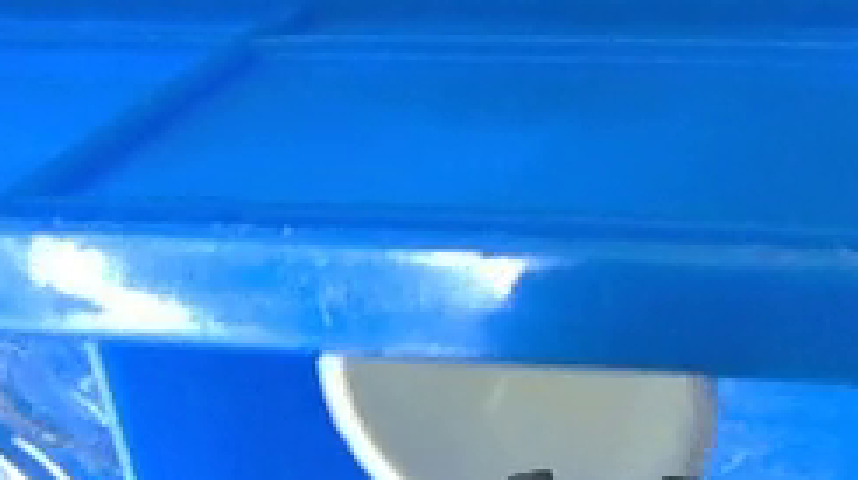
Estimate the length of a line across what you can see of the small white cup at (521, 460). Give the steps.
Actual span ≈ 4.0 cm
Edges: (350, 452), (697, 469)
Span in the image = √((697 - 350)² + (469 - 452)²) = 347 px
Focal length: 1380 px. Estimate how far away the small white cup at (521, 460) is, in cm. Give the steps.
Depth = focal length × actual span / span in the image = 1380 × 4.0 / 347 = 15.9 cm
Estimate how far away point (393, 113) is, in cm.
13.6
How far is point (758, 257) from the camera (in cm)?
9.3
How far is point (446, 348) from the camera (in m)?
0.10
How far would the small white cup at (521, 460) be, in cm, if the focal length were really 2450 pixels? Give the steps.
Depth = focal length × actual span / span in the image = 2450 × 4.0 / 347 = 28.2 cm
